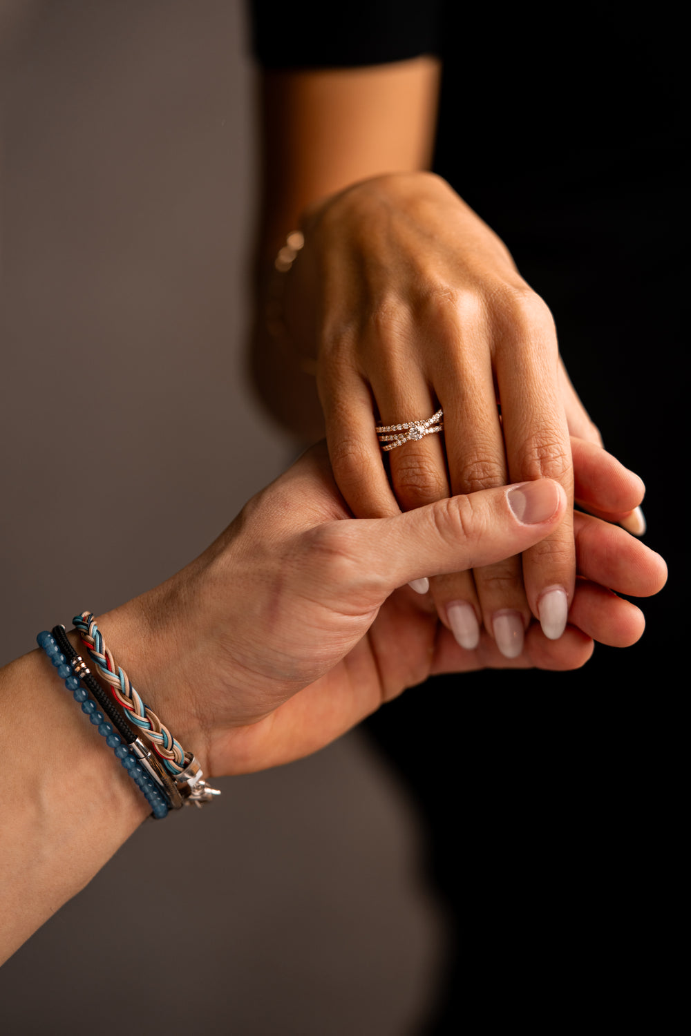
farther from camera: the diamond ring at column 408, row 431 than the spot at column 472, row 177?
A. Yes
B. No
B.

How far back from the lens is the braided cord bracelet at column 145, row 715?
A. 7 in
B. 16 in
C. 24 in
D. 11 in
D.

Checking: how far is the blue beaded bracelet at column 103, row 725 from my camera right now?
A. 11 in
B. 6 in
A.

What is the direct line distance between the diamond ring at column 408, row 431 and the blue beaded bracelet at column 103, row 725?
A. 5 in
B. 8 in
A.

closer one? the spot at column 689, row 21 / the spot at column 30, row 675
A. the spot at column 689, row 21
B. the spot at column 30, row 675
B.

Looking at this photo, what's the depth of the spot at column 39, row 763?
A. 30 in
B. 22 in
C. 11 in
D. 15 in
C.

